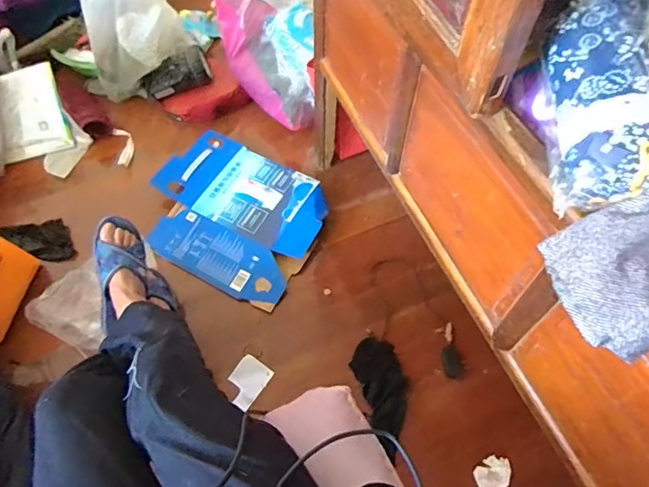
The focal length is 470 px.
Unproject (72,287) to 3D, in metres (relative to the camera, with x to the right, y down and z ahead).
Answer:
(-0.563, 0.098, 1.020)

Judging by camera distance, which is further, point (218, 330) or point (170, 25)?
point (170, 25)

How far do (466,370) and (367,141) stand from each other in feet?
1.594

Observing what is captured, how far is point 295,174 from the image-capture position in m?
1.168

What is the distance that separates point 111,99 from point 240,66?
0.397m

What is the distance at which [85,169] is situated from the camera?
1.217m

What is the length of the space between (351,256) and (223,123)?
0.576 metres

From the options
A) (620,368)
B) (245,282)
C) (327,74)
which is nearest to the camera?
(620,368)

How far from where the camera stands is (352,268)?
106.1 centimetres

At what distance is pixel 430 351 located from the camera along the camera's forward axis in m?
0.986

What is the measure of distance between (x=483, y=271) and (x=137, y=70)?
107.0 centimetres

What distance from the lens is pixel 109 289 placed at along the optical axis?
2.774 feet

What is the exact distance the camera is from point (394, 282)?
3.438 feet

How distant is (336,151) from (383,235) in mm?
256

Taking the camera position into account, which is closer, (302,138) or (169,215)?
(169,215)

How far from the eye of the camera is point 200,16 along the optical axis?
4.928 ft

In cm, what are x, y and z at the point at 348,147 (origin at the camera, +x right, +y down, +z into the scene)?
(5.9, -24.2, 120.3)

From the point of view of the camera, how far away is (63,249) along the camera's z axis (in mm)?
1071

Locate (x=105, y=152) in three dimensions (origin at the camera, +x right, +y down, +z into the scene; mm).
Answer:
(-588, -242, 1233)

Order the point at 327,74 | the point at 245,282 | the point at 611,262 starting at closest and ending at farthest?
the point at 611,262, the point at 327,74, the point at 245,282

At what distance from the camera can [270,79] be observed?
4.147 ft

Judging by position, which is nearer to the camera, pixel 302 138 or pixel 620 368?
pixel 620 368

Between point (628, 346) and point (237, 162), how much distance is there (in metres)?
0.961
